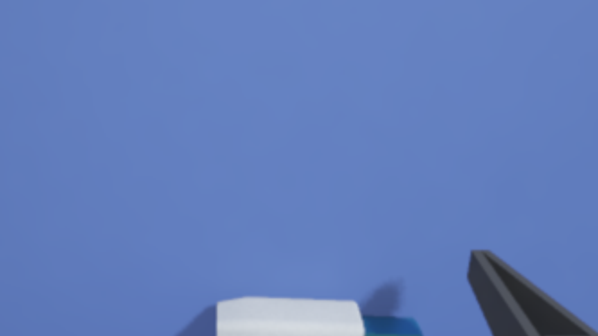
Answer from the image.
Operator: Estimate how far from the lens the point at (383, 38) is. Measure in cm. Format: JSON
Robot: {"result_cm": 12.4}
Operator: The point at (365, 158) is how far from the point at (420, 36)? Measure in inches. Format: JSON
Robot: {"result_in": 1.0}
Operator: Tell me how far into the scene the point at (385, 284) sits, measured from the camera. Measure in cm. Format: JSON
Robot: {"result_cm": 14.5}
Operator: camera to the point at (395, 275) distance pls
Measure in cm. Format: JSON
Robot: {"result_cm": 14.5}
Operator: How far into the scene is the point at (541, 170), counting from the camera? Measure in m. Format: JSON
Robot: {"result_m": 0.138}
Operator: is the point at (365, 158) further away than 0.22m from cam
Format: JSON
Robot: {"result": false}
